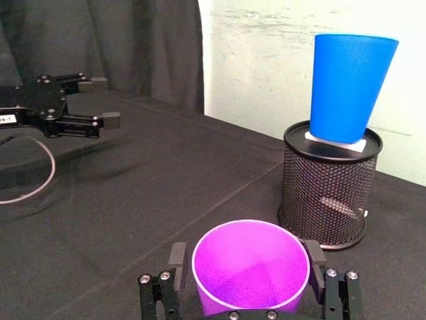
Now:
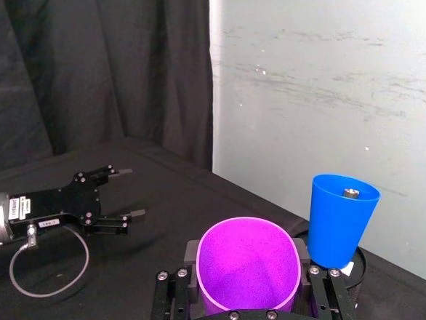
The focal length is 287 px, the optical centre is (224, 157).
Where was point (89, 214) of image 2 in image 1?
[51, 111]
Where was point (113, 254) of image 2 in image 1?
[88, 178]
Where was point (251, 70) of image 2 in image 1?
[243, 15]
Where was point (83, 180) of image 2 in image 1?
[47, 81]
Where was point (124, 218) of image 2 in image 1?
[95, 118]
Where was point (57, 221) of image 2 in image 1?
[13, 118]
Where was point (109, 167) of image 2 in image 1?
[80, 74]
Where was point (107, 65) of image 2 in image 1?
[86, 6]
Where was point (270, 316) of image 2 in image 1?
on the gripper
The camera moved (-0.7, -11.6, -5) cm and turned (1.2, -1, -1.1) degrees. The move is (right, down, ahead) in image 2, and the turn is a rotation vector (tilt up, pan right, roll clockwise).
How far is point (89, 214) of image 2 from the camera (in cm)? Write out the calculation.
In image 1: (51, 111)
Lens distortion: small
Corrected for the turn = (51, 111) rotated by (-1.2, 1, 1.1) degrees = (59, 114)
Parallax in y = 114 - 214 = -100 px
Pixels from centre = 114 - 157 = -43 px
Depth = (focal length · move down - pixels from centre · move ahead) / parallax = (287 · (-11.6) - (-43) · (-5)) / (-100) = (-3329.2 - 215) / (-100) = -3544.2 / (-100) = 35.4 cm
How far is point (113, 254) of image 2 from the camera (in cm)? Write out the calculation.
In image 1: (88, 178)
Lens distortion: small
Corrected for the turn = (88, 178) rotated by (-1.2, 1, 1.1) degrees = (93, 181)
Parallax in y = 181 - 254 = -73 px
Pixels from centre = 181 - 157 = 24 px
Depth = (focal length · move down - pixels from centre · move ahead) / parallax = (287 · (-11.6) - 24 · (-5)) / (-73) = (-3329.2 - (-120)) / (-73) = -3209.2 / (-73) = 44.0 cm
